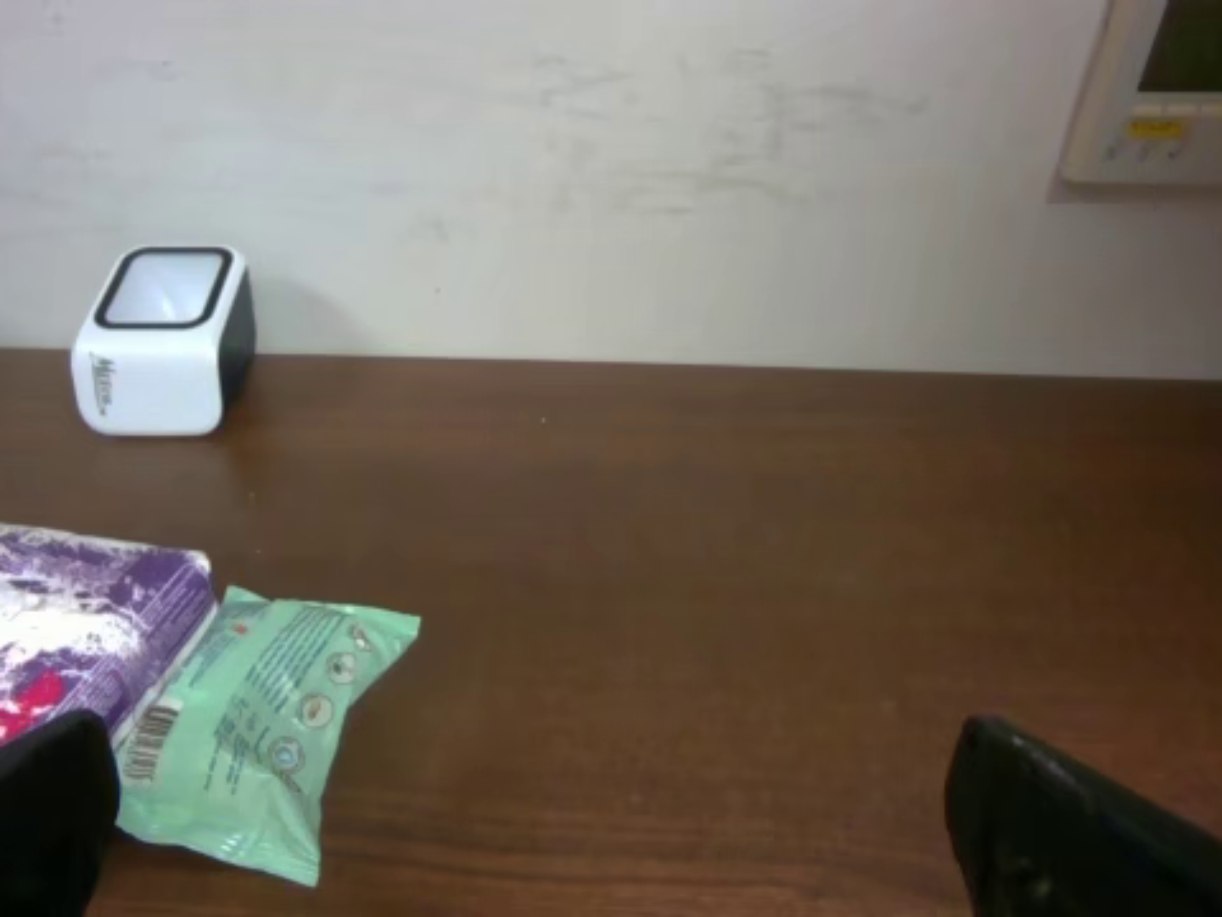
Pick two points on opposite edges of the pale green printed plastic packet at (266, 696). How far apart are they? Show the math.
True span ≈ 9.6 cm
Edge pixels: (204, 851), (305, 603)
Apparent span = √((305 − 204)² + (851 − 603)²) = 268 px
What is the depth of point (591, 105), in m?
0.54
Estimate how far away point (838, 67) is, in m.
0.52
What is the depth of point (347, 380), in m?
0.60
